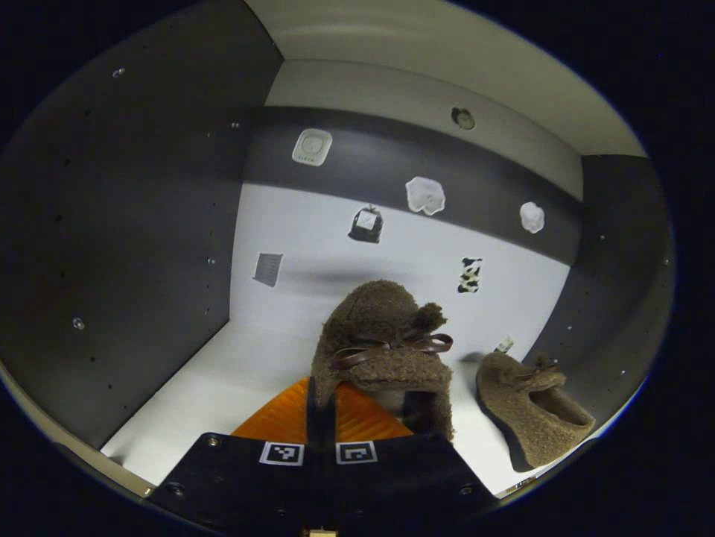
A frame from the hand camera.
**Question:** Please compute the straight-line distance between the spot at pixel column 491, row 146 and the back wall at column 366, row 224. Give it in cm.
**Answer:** approximately 19.1 centimetres

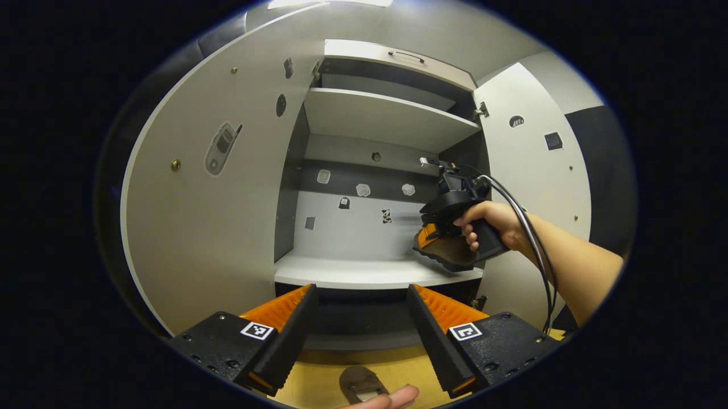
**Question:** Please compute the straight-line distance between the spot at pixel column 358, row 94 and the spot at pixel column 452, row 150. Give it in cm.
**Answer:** approximately 37.2 centimetres

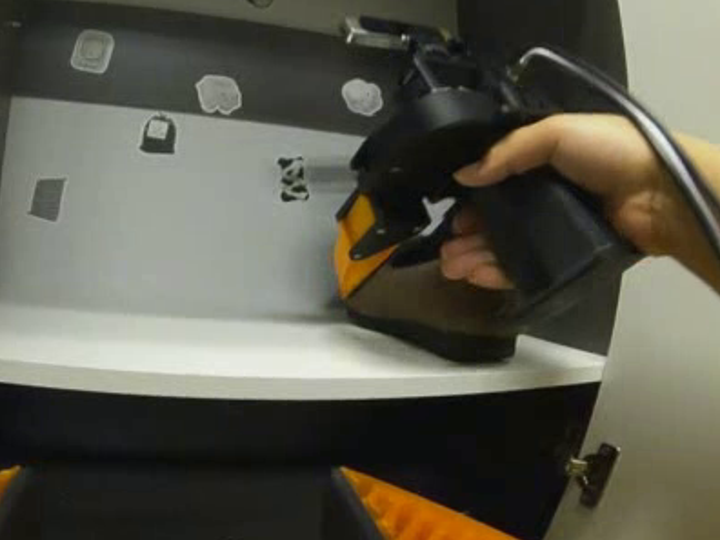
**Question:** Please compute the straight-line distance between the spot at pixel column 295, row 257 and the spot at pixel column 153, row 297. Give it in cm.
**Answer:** approximately 14.9 centimetres

